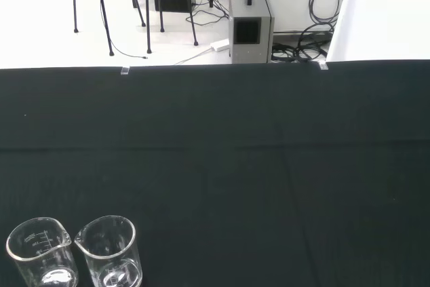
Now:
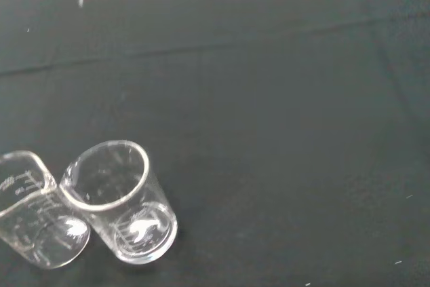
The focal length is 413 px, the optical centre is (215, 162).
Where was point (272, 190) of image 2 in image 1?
[208, 255]
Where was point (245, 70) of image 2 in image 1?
[196, 169]
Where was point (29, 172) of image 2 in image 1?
[46, 231]
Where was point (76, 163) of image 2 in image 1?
[85, 228]
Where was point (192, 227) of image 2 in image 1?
[153, 277]
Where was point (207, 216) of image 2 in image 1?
[163, 270]
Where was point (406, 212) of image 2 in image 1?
[289, 275]
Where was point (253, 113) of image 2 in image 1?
[199, 201]
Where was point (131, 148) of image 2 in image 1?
[122, 221]
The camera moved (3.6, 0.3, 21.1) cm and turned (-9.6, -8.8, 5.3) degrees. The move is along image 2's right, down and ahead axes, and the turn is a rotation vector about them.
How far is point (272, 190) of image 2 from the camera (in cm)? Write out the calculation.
Same point in image 1: (208, 255)
Lens distortion: small
With the camera's turn undone = (208, 255) rotated by (9.6, 8.8, -5.3) degrees = (277, 182)
Disparity in y = 182 − 190 = -8 px, too small to triangulate
Estimated depth ≈ 40.0 cm
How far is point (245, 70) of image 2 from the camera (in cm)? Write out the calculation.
Same point in image 1: (196, 169)
Lens distortion: small
With the camera's turn undone = (196, 169) rotated by (9.6, 8.8, -5.3) degrees = (257, 98)
Disparity in y = 98 − 70 = 28 px
Pixels from centre = 98 − 162 = -64 px
Depth = (focal length × move down − pixels from centre × move ahead) / disparity = (413 × 0.3 − (-64) × 21.1) / 28 = (123.9 − (-1350.4)) / 28 = 1474.3 / 28 = 52.7 cm
